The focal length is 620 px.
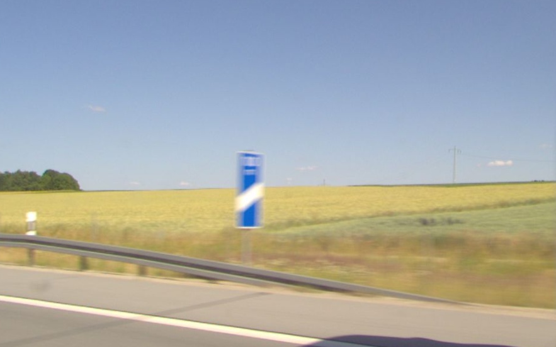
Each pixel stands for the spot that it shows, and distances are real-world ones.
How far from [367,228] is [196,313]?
23.4m

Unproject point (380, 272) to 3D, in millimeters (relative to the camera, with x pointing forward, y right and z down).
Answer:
(14025, 2392, 2195)

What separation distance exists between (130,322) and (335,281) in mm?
5119

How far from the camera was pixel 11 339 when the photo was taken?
7.18 metres

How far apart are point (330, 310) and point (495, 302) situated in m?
3.39

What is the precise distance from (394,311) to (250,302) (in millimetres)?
2325

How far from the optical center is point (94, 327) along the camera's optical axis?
764cm

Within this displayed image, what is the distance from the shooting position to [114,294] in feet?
34.2

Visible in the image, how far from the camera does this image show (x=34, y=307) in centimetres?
927

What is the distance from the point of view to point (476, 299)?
33.4ft

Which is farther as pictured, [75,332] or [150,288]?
[150,288]

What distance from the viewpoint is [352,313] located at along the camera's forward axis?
8.21 metres

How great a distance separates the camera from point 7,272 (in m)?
14.0

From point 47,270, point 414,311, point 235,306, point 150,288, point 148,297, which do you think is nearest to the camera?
point 414,311

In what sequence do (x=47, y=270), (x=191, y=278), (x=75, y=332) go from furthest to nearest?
(x=47, y=270)
(x=191, y=278)
(x=75, y=332)

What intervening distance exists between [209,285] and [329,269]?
8.98ft

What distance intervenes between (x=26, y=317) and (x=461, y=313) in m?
5.75

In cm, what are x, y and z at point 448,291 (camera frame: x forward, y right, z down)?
(1068, 304, 202)

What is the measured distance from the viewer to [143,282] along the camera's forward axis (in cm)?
1199

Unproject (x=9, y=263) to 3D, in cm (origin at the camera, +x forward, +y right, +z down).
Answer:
(1635, -666, 220)

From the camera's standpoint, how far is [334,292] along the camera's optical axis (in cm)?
1010

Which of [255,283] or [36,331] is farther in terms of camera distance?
[255,283]

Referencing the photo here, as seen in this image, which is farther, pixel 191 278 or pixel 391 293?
pixel 191 278
